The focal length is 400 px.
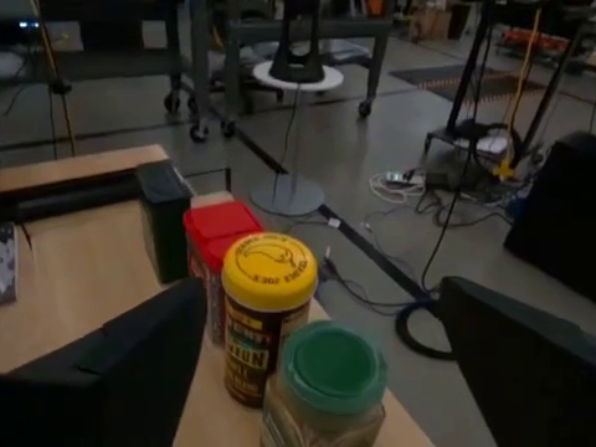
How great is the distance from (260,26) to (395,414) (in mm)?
2352

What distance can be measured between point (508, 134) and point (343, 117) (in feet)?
4.123

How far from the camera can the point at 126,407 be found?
6.5 cm

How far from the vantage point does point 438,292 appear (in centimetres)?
167.3

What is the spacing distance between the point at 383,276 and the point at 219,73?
1627 mm

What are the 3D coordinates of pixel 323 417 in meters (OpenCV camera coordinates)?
(0.010, 0.074, 0.154)

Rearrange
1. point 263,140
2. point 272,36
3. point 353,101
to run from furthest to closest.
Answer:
1. point 353,101
2. point 263,140
3. point 272,36

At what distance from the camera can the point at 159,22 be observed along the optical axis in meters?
2.833

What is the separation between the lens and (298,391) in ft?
0.511

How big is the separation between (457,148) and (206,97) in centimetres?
162.5

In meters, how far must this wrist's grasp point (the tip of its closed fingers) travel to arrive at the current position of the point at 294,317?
0.102

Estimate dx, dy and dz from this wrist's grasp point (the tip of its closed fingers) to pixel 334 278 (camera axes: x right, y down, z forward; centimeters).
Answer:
(14.4, 21.1, 157.5)

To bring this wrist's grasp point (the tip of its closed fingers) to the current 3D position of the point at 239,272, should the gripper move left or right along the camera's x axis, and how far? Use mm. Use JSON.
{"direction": "left", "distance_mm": 37}

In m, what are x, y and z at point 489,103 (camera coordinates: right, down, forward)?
(1.517, -0.948, 3.222)

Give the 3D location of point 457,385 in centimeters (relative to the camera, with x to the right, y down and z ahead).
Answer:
(52.4, 53.3, 133.2)

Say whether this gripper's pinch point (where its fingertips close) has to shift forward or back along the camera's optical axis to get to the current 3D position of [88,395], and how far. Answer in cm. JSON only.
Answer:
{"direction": "back", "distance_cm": 5.4}

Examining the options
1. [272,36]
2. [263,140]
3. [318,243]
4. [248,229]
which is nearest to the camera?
[248,229]

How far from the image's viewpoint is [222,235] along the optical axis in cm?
26.1

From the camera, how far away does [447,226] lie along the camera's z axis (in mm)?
2057

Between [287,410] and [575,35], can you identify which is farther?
[575,35]

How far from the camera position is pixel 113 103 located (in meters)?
2.827

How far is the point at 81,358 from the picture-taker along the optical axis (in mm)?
63

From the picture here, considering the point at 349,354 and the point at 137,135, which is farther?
the point at 137,135

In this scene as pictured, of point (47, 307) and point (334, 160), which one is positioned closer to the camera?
point (47, 307)

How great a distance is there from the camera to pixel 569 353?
0.216 feet

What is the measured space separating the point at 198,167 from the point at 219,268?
2.109 metres

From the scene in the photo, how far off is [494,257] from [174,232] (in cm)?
187.6
